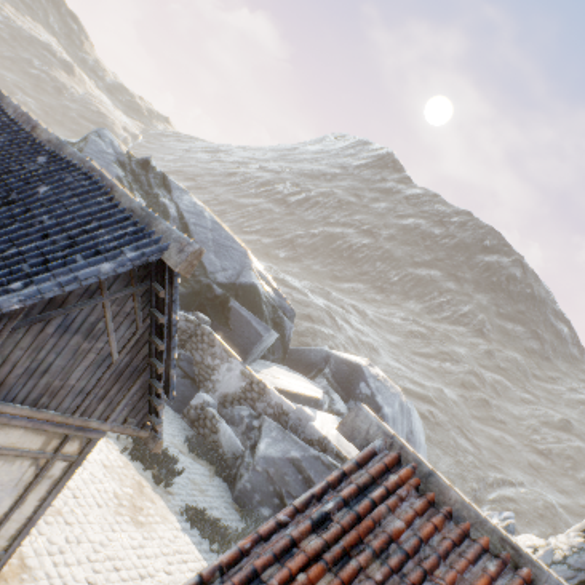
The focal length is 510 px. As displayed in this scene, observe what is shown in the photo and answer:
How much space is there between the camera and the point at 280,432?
1754 cm

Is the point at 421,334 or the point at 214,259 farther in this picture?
the point at 421,334

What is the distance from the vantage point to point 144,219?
6821mm

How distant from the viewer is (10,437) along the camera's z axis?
6.83 meters

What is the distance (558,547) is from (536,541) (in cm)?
156

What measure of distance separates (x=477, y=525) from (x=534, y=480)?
52804 millimetres

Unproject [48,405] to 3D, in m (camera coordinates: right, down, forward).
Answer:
(-3.23, 1.53, 7.00)

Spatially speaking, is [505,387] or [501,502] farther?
[505,387]

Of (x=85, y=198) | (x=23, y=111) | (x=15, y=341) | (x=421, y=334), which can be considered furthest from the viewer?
(x=421, y=334)

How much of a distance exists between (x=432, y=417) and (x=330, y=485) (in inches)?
1815

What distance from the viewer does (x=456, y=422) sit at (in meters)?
50.7

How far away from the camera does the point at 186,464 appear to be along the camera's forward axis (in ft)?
53.0

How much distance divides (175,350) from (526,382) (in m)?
80.9

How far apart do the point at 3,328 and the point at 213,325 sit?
17.8 metres

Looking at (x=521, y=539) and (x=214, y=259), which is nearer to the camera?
(x=521, y=539)

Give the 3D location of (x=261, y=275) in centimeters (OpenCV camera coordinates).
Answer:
(-157, -82, 2769)

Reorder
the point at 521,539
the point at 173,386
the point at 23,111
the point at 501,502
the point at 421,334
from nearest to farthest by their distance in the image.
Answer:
1. the point at 173,386
2. the point at 23,111
3. the point at 521,539
4. the point at 501,502
5. the point at 421,334

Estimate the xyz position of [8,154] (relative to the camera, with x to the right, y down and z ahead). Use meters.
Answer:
(-4.45, -2.16, 8.47)

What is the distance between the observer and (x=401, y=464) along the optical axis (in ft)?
15.8

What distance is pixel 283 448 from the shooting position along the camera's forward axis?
16800mm

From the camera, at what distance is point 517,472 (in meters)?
48.2

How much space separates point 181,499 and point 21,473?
24.6ft

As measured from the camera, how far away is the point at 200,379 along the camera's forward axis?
67.8 feet
